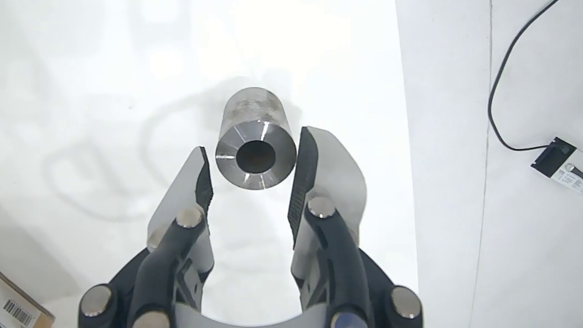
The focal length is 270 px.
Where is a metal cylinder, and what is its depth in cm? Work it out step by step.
Location: (257, 152)
Opposite edges: (216, 151), (289, 127)
Size in pixels = √((289 - 216)² + (151 - 127)²) = 77 px
Real size ≈ 3.2 cm
Distance = focal length · real size / size in pixels = 270 · 3.2 / 77 = 11.2 cm
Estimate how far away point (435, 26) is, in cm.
66.1
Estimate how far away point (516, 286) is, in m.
1.179
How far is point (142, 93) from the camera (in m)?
0.159
